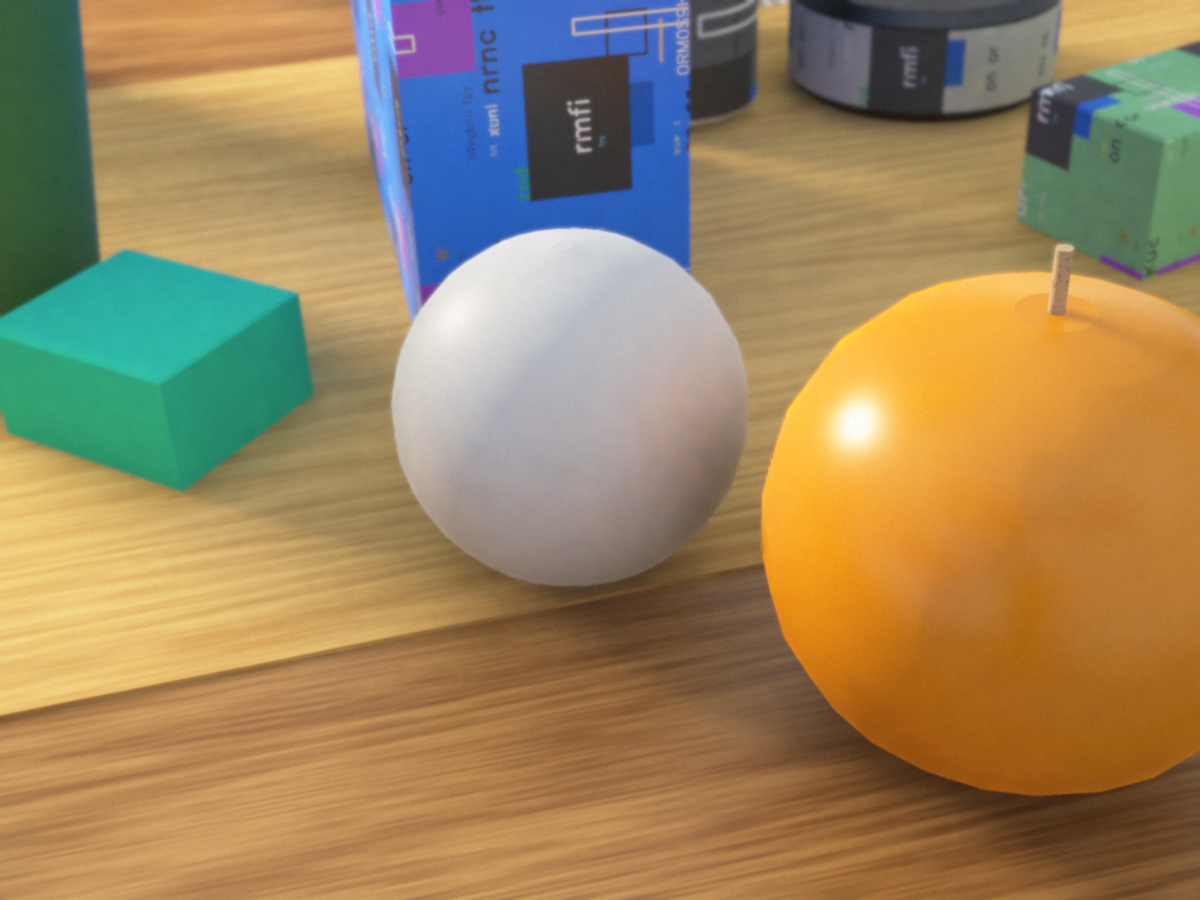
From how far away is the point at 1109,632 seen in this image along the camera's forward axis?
0.22m

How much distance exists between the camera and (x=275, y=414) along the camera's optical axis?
362mm

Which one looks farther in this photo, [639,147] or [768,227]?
[768,227]

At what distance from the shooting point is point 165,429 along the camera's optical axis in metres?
0.33

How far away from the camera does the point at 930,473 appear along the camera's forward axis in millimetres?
223

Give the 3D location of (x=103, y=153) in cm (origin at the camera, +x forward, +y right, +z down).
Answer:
(50.2, -15.3, -9.1)

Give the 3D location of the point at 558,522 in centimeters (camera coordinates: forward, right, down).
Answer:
(27.5, -0.7, 1.2)

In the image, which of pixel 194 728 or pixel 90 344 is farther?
pixel 90 344

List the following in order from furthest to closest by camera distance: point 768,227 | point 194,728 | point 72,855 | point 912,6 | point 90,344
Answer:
point 912,6
point 768,227
point 90,344
point 194,728
point 72,855

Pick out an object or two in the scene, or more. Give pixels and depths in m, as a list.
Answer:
- block (153, 366): 0.332 m

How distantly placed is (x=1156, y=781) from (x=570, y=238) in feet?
0.44

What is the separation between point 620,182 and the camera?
34.7 cm

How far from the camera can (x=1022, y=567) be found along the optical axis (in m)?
0.22

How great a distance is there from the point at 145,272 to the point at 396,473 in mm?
78

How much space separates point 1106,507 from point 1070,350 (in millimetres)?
25

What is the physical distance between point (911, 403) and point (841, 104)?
29.3cm

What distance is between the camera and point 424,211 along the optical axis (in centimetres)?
34.1

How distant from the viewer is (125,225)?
0.46m
